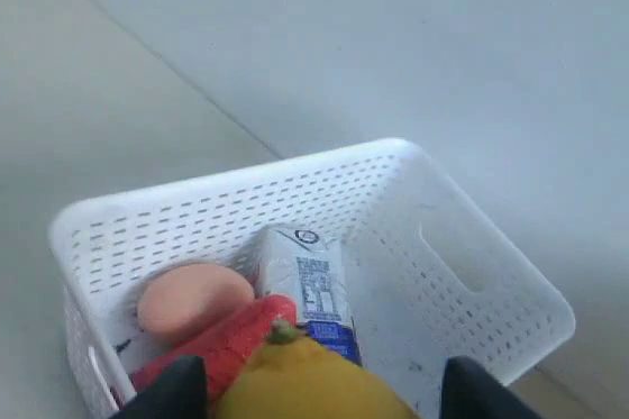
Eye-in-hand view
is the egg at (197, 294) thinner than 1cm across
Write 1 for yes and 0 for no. 0
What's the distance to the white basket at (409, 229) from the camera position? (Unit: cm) I'd estimate 34.0cm.
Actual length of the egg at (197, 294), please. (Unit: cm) I'd say 5.0cm.
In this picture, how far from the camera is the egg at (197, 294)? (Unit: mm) Estimated at 259mm.
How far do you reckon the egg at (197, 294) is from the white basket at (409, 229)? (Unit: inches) Looks like 5.6in.
